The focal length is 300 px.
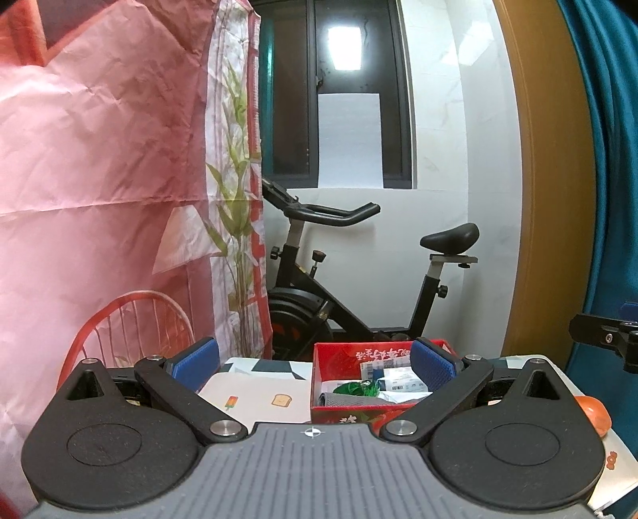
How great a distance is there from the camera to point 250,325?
0.95 meters

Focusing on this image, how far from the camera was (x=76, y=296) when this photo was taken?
29.1 cm

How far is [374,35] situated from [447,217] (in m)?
1.10

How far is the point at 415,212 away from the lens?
1335 mm

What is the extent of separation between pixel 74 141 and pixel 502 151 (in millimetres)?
1191

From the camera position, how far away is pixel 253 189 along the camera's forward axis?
36.58 inches

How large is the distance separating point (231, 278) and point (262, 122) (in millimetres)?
1105

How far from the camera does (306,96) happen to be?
143.1cm

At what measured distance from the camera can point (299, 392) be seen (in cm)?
66.1

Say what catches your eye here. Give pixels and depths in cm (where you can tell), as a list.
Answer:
- black exercise bike (339, 310): 120.5 cm
- pink printed backdrop (99, 179): 32.4 cm
- white mat (255, 399): 62.6 cm
- teal curtain (610, 159)
- red cardboard box (339, 355): 64.2 cm

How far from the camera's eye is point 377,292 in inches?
56.31

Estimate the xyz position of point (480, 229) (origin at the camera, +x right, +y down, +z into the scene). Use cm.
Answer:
(73.0, -16.5, 114.7)

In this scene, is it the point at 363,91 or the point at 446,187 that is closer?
the point at 446,187

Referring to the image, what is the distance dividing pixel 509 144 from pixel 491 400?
1.05 m

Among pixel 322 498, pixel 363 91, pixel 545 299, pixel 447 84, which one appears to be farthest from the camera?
pixel 363 91

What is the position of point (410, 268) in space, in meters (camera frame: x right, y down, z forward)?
(0.470, 0.004, 1.388)

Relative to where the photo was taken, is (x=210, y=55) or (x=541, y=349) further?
(x=541, y=349)

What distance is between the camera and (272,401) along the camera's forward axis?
0.63 metres
